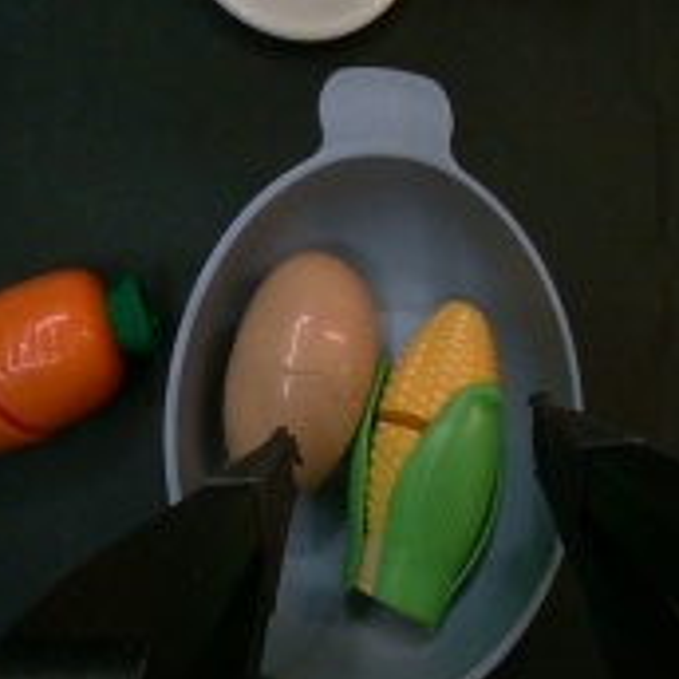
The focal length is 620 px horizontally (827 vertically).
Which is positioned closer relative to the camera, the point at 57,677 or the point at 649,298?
the point at 57,677

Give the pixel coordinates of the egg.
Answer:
(305,353)

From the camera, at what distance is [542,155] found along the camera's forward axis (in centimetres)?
26.7

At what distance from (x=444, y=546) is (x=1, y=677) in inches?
5.61

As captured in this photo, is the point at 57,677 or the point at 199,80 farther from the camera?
the point at 199,80

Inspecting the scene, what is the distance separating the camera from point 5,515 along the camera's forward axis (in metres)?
0.23

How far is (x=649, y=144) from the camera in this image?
10.78 inches

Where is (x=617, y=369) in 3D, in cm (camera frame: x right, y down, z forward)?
(12.5, 1.0, 26.7)

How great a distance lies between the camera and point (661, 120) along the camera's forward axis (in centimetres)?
27.5

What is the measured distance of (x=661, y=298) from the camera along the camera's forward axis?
27.1cm

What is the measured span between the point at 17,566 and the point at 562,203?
24.0 centimetres

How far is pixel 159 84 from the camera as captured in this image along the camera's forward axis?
0.25m

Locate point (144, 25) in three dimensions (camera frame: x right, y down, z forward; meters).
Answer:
(-0.074, -0.091, 0.247)

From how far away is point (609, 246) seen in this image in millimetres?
269

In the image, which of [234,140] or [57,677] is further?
[234,140]

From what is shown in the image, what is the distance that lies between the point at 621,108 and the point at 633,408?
104 mm

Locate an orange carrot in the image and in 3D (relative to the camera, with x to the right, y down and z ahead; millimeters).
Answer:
(29, 373), at (-93, 8, 198)

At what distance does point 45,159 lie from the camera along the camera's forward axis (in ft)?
0.79

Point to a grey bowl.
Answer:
[495,215]
